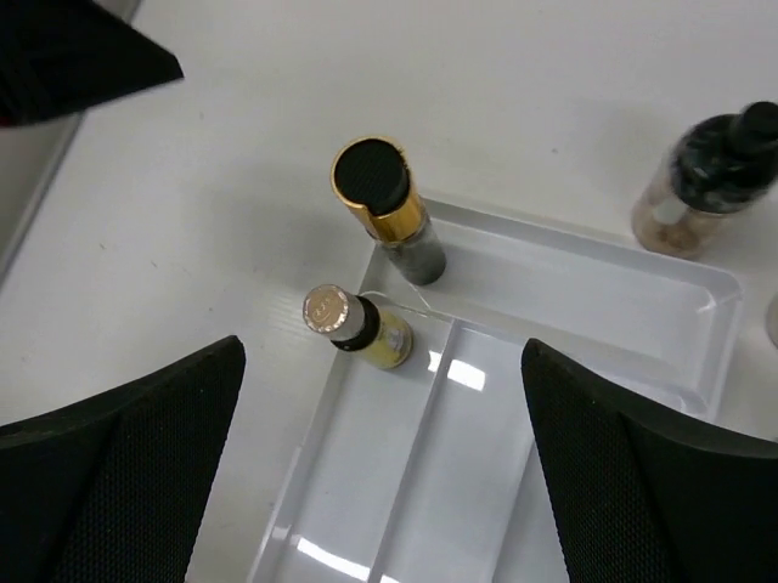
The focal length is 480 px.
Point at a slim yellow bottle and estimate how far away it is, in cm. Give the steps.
Position in the image: (360, 328)
Endpoints: (346, 350), (369, 301)
Apparent size = sqrt((369 - 346)**2 + (350 - 301)**2) = 54 px
True size ~ 3.4 cm
Distance = focal length * true size / apparent size = 480 * 3.4 / 54 = 30.2 cm
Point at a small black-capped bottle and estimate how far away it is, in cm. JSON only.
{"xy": [371, 179], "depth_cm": 25.4}
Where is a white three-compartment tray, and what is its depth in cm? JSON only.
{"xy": [415, 485], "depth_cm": 37.2}
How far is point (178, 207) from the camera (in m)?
0.49
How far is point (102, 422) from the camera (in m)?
0.08
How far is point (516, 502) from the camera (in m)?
0.35
